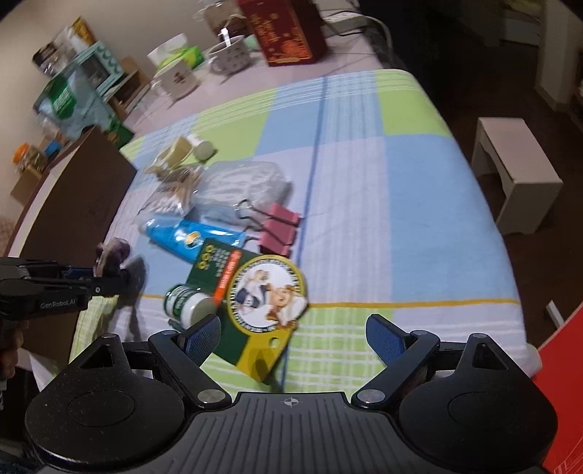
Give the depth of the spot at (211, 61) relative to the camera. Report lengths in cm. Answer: 43.7 cm.
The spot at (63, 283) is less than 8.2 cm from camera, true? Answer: No.
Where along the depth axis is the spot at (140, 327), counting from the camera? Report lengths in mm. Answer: 241 mm.
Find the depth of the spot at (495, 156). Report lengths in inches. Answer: 27.1 in.
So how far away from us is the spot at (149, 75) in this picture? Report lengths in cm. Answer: 119.4 cm.
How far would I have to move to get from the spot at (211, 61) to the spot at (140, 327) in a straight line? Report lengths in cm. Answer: 50.4 cm.
